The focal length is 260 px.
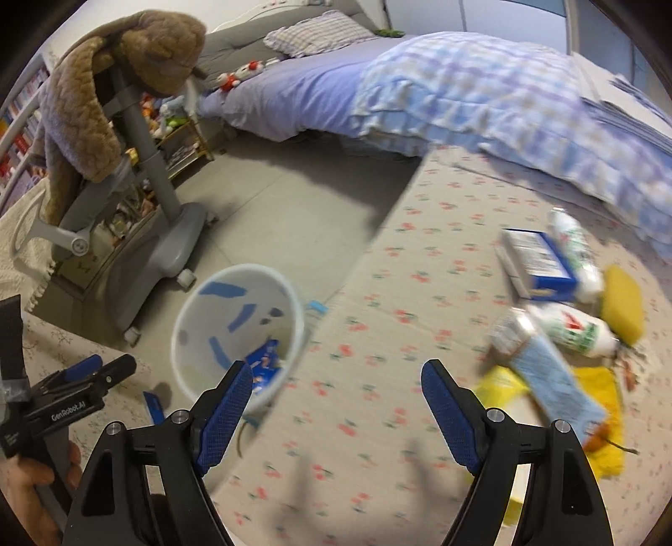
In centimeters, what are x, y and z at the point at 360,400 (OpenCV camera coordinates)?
(1.8, 8.8, 20.4)

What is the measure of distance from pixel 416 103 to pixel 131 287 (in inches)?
39.17

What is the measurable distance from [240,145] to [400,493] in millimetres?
1692

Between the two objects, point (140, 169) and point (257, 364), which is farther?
point (140, 169)

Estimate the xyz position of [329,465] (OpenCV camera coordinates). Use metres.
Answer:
(-0.007, 0.139, 0.180)

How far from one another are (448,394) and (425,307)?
155mm

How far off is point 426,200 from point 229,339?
14.04 inches

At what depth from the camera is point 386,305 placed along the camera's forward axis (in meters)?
0.241

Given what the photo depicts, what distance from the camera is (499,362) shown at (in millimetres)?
158

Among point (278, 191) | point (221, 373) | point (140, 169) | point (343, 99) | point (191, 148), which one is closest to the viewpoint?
point (221, 373)

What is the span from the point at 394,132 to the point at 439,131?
0.091 meters

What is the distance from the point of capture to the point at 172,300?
30.29 inches

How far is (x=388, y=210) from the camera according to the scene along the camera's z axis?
728mm

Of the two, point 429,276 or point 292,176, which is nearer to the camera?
point 429,276

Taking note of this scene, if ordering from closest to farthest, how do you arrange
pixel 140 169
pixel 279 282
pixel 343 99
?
1. pixel 279 282
2. pixel 343 99
3. pixel 140 169

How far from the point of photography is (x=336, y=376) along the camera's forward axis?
8.60 inches

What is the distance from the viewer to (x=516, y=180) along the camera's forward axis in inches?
10.82

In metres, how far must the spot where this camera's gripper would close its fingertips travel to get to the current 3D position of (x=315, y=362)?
0.105

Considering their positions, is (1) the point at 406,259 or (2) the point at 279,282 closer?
(1) the point at 406,259

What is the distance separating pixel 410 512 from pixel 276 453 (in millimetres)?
126

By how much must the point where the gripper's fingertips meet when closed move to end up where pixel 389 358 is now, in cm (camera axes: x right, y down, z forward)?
(4.3, 1.8, 8.6)

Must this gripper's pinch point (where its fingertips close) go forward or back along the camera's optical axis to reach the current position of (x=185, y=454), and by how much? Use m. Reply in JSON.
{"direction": "back", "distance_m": 0.075}

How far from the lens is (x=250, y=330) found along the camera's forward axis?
0.425 metres

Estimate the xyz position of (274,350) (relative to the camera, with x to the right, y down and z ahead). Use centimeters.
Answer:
(-9.9, 8.6, 39.4)

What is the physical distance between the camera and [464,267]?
0.240m

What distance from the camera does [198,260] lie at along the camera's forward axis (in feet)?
2.734

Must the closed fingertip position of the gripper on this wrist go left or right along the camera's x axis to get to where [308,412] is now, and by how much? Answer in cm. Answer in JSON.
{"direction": "left", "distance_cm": 2.7}
